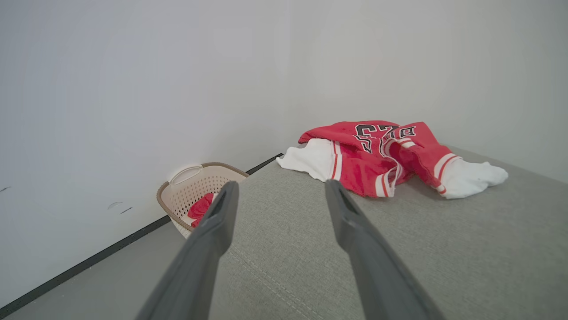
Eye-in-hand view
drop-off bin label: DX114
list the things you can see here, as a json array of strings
["red and white garment", "beige basket", "red cloth in the basket", "grey gripper fingers", "grey surface", "pale wall"]
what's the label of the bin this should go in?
it should go in the bin labelled DX114.
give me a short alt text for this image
gripper facing a crumpled garment and a basket
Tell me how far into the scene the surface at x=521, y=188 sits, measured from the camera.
Approx. 0.333 metres.
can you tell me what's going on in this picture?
a gripper with two grey fingers is reaching out over a grey surface, with a crumpled red and white garment lying on it. off to the left there's a beige basket with something red inside. the wall behind is plain and pale.
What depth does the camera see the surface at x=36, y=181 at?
Approx. 0.510 metres.
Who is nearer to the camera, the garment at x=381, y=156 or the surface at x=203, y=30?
The garment at x=381, y=156.
